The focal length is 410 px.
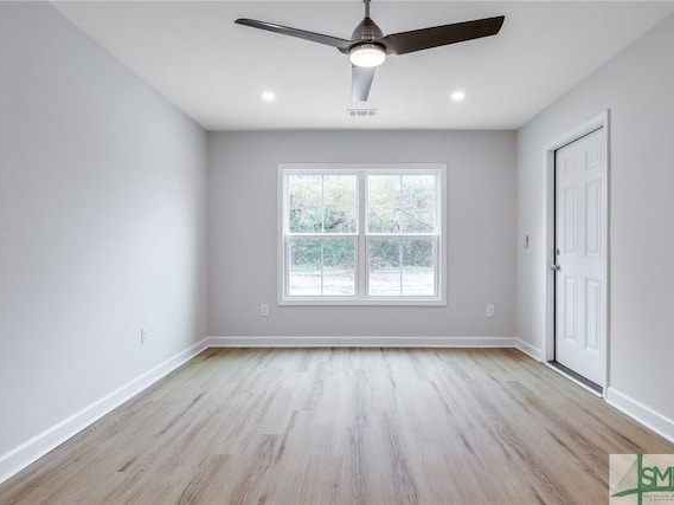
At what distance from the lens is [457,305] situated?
465 cm

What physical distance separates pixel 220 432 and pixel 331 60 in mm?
2587

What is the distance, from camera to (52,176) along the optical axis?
2.36 metres

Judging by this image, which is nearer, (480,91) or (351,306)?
(480,91)

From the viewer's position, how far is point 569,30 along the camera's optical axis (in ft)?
8.22

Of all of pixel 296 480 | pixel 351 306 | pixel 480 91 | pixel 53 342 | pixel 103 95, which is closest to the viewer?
pixel 296 480

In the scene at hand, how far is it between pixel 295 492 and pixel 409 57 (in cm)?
277

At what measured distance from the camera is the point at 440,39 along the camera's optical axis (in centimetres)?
218

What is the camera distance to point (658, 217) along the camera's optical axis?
241cm

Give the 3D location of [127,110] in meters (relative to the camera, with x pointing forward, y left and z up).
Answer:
(3.14, 1.57, 1.06)

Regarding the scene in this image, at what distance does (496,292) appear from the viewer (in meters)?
4.63

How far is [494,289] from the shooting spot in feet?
15.2

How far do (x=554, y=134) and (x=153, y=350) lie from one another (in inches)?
158

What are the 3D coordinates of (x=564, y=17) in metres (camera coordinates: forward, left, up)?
(2.37, -1.34, 1.39)

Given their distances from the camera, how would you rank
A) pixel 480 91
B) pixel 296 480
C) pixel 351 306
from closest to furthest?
pixel 296 480, pixel 480 91, pixel 351 306

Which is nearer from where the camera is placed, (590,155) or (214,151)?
(590,155)

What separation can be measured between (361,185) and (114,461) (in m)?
3.48

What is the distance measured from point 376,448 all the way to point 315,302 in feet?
8.44

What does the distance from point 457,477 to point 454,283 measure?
9.57ft

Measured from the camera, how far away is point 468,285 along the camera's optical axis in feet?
15.2

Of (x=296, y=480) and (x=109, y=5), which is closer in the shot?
(x=296, y=480)

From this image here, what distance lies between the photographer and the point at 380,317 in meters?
4.69

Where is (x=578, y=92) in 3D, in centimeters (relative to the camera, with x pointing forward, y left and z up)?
(328, -197, 130)
